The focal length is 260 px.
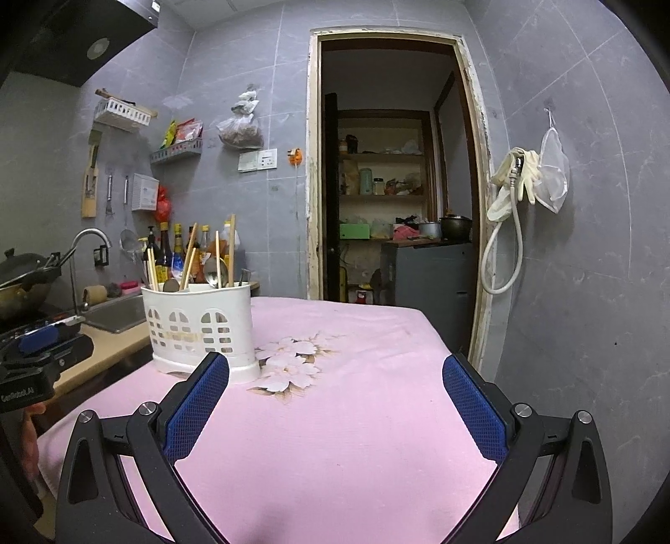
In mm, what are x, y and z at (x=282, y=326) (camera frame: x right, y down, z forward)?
(-102, 97, 521)

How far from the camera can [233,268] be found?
13.76 inches

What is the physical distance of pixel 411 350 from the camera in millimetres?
396

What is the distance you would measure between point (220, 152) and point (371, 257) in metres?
1.603

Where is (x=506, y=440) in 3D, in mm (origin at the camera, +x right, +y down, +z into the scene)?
(53, 49, 53)

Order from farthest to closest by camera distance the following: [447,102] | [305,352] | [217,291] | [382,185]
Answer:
[382,185], [447,102], [305,352], [217,291]

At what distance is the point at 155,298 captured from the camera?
0.965 feet

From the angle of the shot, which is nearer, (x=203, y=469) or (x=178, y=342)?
(x=203, y=469)

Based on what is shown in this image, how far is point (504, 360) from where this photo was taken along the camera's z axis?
902 millimetres

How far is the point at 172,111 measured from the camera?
94.5 cm

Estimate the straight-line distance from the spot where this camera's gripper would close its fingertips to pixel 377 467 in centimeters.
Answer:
13.6

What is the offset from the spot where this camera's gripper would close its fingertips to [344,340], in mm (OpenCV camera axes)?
(20, 75, 334)

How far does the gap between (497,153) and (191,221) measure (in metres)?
1.370

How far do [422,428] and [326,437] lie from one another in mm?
97

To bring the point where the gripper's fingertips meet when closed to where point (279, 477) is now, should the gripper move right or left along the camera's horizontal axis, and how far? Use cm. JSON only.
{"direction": "left", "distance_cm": 4.4}

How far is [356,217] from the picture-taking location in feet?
7.416

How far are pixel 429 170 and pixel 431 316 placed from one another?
1.342 m

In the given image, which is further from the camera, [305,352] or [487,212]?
[487,212]

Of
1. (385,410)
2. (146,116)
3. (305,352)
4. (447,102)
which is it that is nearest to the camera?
(385,410)

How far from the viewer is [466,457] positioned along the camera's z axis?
166 mm

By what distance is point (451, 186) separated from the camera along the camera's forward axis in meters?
1.718

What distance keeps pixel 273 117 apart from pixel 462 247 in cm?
114.7

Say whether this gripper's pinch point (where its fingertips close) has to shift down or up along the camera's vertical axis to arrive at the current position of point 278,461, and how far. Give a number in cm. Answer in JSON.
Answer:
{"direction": "down", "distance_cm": 12.3}

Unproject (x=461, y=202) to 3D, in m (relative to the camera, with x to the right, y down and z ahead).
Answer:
(0.870, -0.519, 1.533)

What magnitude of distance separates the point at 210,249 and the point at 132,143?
64.4cm

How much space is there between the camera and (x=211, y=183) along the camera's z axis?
3.256 feet
